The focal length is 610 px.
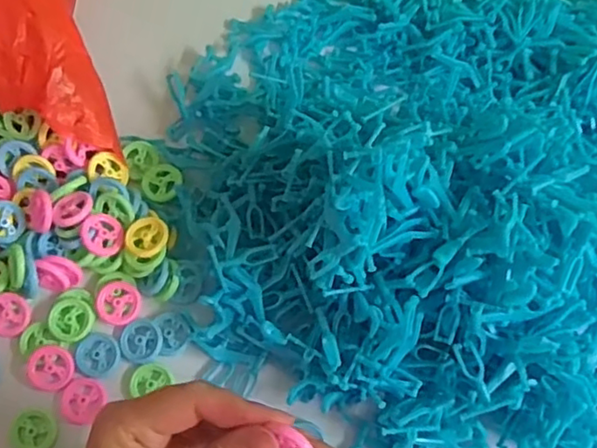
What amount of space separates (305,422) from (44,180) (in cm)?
24.7

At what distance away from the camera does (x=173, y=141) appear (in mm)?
458

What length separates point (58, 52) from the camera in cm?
38.9

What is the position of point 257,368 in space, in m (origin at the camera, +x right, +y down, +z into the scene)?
(-0.029, 0.096, 0.396)

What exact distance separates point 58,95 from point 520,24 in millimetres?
344

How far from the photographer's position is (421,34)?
496 millimetres

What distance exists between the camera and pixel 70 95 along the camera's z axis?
0.396m

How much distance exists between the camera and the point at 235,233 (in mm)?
392

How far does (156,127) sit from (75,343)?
175mm

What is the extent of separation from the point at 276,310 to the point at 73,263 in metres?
0.141

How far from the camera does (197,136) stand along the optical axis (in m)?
0.448

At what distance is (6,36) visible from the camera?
1.242ft

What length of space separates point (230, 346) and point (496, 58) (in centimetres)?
29.1

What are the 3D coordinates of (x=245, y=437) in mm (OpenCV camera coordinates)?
(-24, 94, 261)

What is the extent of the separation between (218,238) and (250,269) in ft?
0.093

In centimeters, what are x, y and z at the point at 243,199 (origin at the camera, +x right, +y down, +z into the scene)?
(-4.0, -1.5, 41.0)

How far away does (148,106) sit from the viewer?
0.474 m

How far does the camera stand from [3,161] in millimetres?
420

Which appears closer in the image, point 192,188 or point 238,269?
point 238,269
